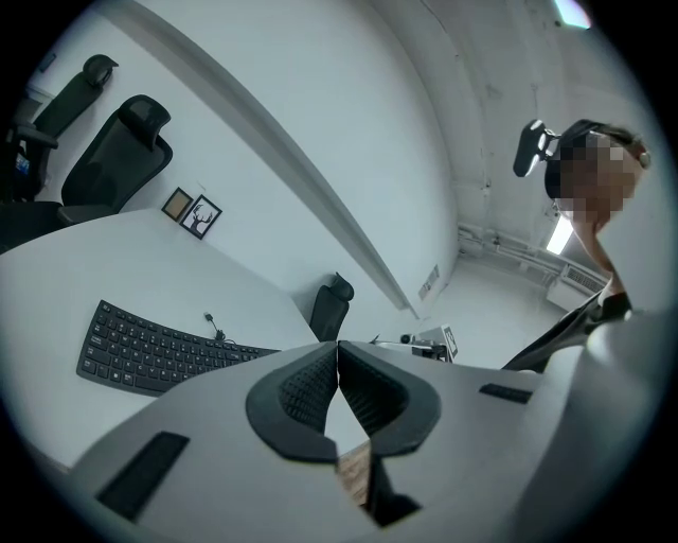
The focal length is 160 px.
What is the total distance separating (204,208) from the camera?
68.3cm

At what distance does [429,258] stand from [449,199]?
80.7 cm

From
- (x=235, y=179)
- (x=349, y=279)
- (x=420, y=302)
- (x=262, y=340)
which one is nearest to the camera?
(x=262, y=340)

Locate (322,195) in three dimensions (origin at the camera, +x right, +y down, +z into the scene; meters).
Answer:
(-0.104, -0.496, 1.013)

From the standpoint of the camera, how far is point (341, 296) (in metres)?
1.298

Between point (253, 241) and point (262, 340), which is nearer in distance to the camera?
point (262, 340)

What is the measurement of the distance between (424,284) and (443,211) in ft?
3.296

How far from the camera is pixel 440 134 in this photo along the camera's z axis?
121.8 centimetres

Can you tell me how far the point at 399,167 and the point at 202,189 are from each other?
4.434 feet

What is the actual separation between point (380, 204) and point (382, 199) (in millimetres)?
39

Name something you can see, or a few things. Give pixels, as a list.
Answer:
- keyboard (148, 351)

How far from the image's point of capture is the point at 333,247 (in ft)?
3.983

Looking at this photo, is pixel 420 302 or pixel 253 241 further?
pixel 420 302

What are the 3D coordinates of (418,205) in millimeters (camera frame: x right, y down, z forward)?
(782, -625, 1394)

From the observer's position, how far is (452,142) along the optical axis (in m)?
1.225

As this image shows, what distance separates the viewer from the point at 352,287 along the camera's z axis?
138.0cm

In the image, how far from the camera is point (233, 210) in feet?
2.547

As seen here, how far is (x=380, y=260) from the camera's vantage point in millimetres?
1407
